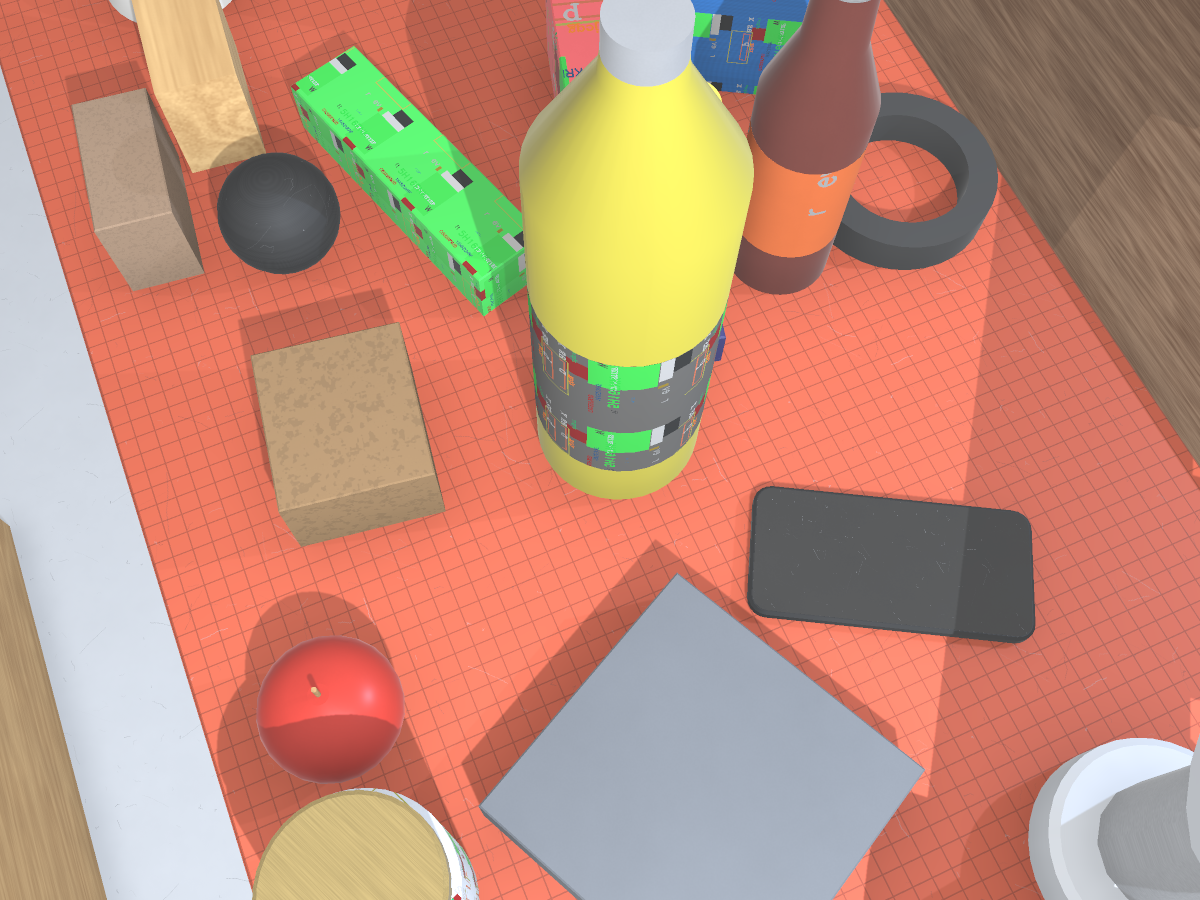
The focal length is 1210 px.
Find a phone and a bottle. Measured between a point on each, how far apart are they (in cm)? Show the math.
Phone: pixel (891, 564), depth ≈ 62.9 cm
Bottle: pixel (630, 251), depth ≈ 43.1 cm
Offset across the image ≈ 19.1 cm
Depth offset = 62.9 − 43.1 = 19.8 cm
Total distance = √(offset across the image² + depth offset²) = √(19.1² + 19.8²) = 27.5 cm
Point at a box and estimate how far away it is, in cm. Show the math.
Location: (346, 434)
Opposite edges: (321, 339), (366, 530)
Size in pixels = √((366 − 321)² + (530 − 339)²) = 196 px
True size ≈ 10.1 cm
Distance = focal length × true size ÷ size in pixels = 1210 × 10.1 ÷ 196 = 62.4 cm
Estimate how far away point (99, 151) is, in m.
0.657
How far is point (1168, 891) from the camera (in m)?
0.502
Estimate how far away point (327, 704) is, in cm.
54.1
